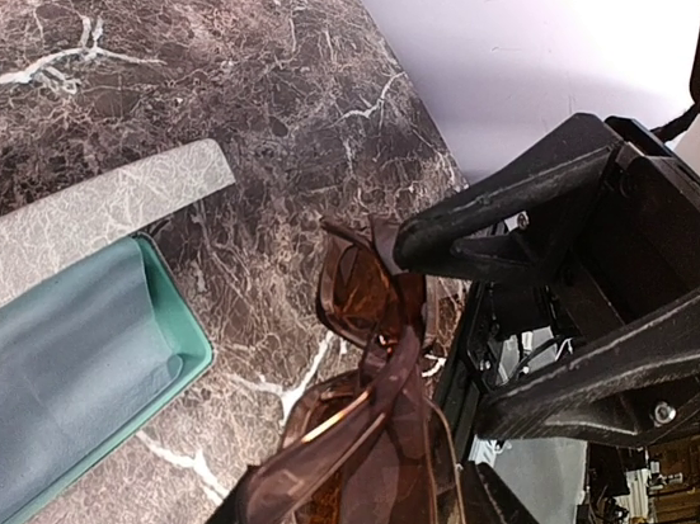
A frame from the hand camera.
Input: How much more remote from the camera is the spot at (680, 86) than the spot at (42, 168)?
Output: 10.8 inches
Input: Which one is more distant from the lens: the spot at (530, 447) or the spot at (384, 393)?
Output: The spot at (530, 447)
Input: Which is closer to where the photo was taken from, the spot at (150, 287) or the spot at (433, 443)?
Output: The spot at (433, 443)
